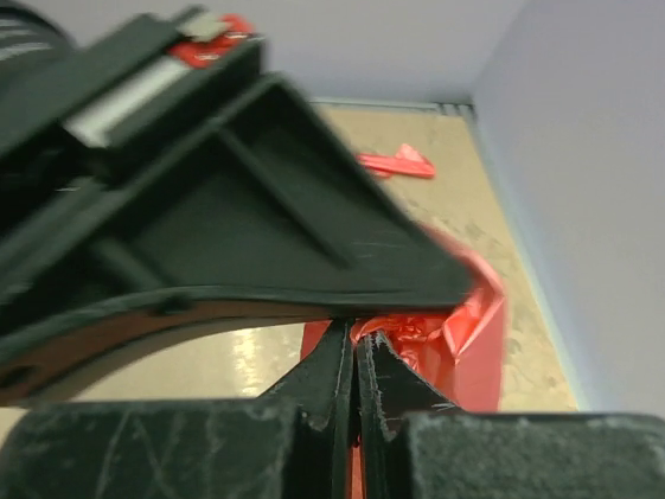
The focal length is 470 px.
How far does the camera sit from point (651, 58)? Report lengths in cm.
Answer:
50.0cm
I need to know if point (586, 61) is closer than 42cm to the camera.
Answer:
no
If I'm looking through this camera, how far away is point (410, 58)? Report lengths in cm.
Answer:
73.7cm
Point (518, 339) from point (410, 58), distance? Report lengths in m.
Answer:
0.459m
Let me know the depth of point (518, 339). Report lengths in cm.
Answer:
59.0cm
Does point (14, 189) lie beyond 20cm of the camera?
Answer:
no
